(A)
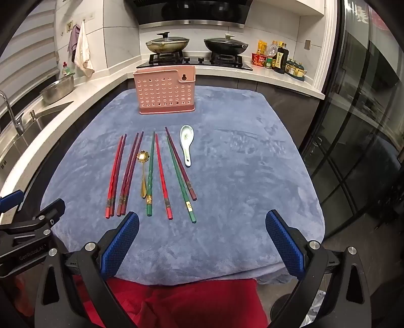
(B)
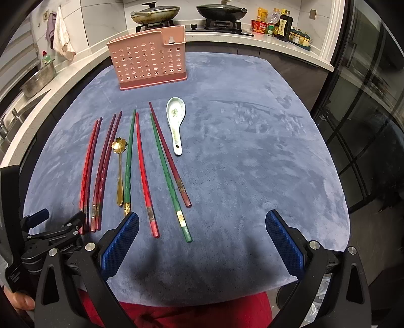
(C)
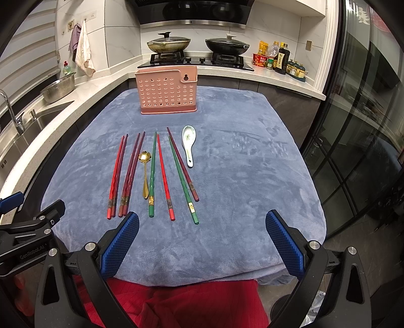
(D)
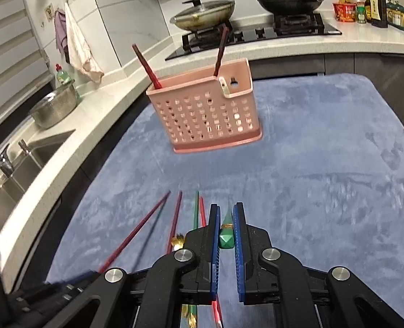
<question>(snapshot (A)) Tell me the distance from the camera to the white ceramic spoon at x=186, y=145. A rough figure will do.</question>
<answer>About 36 cm.</answer>
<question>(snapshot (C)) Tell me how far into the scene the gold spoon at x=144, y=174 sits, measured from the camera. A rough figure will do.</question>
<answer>About 31 cm.</answer>
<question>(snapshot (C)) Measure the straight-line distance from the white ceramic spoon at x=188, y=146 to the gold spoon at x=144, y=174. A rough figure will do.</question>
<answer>About 12 cm.</answer>
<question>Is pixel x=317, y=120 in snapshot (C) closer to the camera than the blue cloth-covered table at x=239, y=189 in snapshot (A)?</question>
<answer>No.</answer>
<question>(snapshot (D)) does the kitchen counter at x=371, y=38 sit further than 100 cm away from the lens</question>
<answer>No.</answer>
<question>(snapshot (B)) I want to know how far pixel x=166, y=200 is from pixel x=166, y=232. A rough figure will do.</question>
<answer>About 4 cm.</answer>
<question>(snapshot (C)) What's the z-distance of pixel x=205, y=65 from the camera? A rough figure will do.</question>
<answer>About 81 cm.</answer>
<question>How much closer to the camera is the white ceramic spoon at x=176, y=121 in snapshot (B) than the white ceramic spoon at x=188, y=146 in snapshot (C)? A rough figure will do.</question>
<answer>10 cm.</answer>
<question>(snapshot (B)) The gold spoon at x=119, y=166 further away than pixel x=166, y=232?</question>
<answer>Yes.</answer>
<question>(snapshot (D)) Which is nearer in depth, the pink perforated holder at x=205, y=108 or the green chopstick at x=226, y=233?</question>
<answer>The green chopstick.</answer>
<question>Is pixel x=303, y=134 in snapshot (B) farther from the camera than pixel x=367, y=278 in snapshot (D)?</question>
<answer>Yes.</answer>
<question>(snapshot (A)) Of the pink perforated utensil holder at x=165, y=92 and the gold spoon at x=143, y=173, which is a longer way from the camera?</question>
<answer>The pink perforated utensil holder.</answer>
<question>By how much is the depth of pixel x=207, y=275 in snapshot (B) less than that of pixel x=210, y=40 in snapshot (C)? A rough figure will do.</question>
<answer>67 cm.</answer>
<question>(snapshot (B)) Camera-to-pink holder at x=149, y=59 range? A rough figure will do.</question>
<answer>About 28 cm.</answer>
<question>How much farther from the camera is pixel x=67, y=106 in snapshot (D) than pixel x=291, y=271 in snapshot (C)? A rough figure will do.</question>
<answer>76 cm.</answer>
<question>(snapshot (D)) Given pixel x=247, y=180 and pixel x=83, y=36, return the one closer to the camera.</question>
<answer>Pixel x=247, y=180.</answer>
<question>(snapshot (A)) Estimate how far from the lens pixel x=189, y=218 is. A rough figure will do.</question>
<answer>About 25 cm.</answer>
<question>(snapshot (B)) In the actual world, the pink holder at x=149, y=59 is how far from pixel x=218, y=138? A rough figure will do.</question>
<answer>About 26 cm.</answer>
